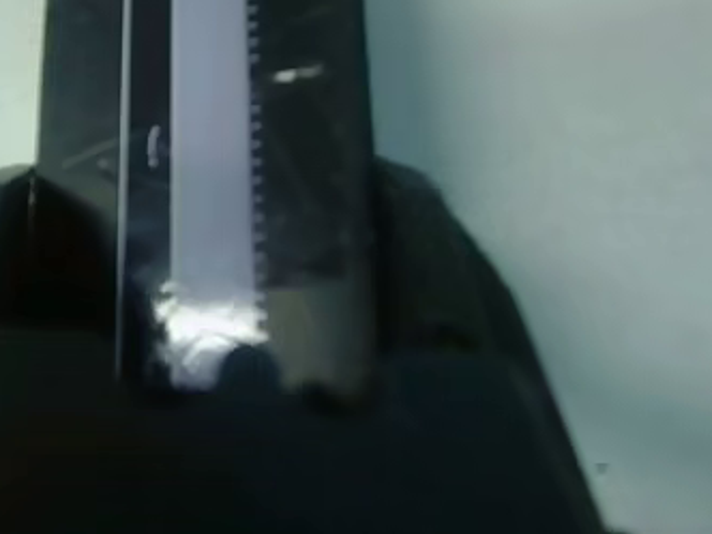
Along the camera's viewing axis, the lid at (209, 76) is ten centimetres out.
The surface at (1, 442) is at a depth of five centimetres.
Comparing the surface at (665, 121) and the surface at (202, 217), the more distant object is the surface at (665, 121).
